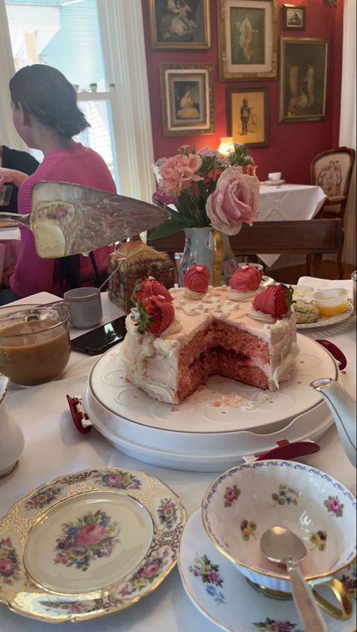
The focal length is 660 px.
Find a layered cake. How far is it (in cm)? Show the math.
Position in the image: (209, 334)
Endpoints: (123, 343), (294, 325)
Span in the image = √((294 − 123)² + (343 − 325)²) = 172 px
Physical span ≈ 23.2 cm
Distance = focal length × physical span ÷ span in the image = 660 × 23.2 ÷ 172 = 89.0 cm
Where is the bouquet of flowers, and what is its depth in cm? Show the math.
Position in the image: (206, 190)
Endpoints: (153, 196), (258, 184)
Span in the image = √((258 − 153)² + (196 − 184)²) = 106 px
Physical span ≈ 16.2 cm
Distance = focal length × physical span ÷ span in the image = 660 × 16.2 ÷ 106 = 100.9 cm
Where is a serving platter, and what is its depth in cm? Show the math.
Position in the image: (207, 414)
Endpoints: (92, 421), (327, 408)
Span in the image = √((327 − 92)² + (421 − 408)²) = 235 px
Physical span ≈ 28.4 cm
Distance = focal length × physical span ÷ span in the image = 660 × 28.4 ÷ 235 = 79.8 cm
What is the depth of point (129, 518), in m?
0.680
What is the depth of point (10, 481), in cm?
75.0
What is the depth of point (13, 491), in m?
0.735
